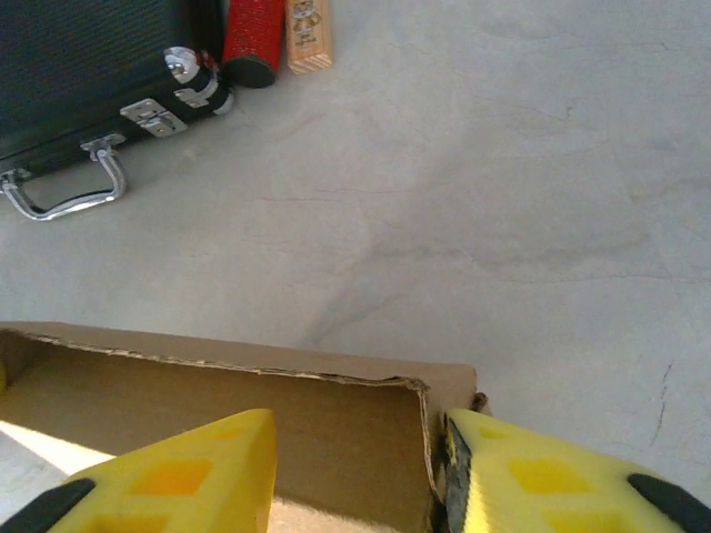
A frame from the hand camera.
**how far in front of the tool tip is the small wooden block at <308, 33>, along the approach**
~27.9 centimeters

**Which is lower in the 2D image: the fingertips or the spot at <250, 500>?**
The spot at <250, 500>

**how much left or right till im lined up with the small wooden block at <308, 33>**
Left 3.3 centimeters

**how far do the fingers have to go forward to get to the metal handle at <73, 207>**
~26.8 centimeters

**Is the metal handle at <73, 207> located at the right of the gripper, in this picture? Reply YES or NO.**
NO

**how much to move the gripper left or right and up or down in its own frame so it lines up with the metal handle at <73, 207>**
Left 22.7 centimeters, then down 3.8 centimeters

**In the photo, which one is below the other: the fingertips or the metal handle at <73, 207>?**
The fingertips

